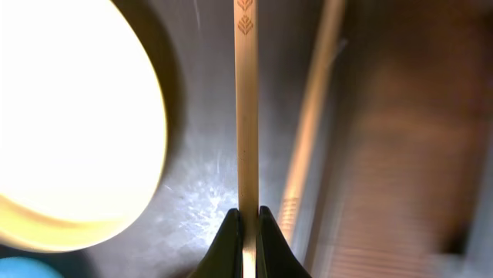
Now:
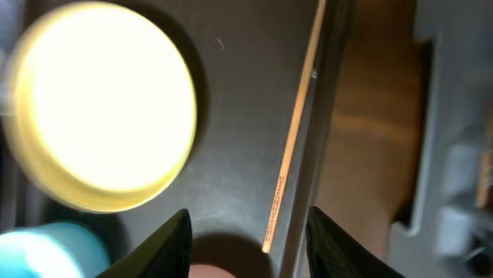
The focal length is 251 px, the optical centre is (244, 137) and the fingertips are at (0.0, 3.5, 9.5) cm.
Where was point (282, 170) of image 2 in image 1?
[294, 188]
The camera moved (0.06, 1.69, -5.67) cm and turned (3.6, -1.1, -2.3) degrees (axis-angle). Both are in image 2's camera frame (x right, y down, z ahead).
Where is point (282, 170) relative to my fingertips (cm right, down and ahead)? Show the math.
Same point in image 1: (294, 188)
Lens distortion: small
Without the rotation = (294, 188) rotated by (-3.6, 1.1, 2.3) degrees = (297, 207)
Shift in y = 207 - 170 = 37 px
Pixels from centre = 207 - 137 = 70 px
Depth = (focal length · move down - pixels from centre · move ahead) / shift = (251 · 1.69 - 70 · (-5.67)) / 37 = (424.19 - (-396.9)) / 37 = 821.09 / 37 = 22.2 cm
Right of the camera = (x - centre x) · depth / focal length = (282 - 244) · 22.2 / 251 = 3.4 cm
Down from the camera = (y - centre y) · depth / focal length = (170 - 137) · 22.2 / 251 = 2.9 cm
From the fingertips = (right, down, depth) - fingertips = (3.4, 2.9, 22.2) - (0.0, 3.5, 9.5) = (3.4, -0.6, 12.7) cm
If I closed now, would that point be between the fingertips? no
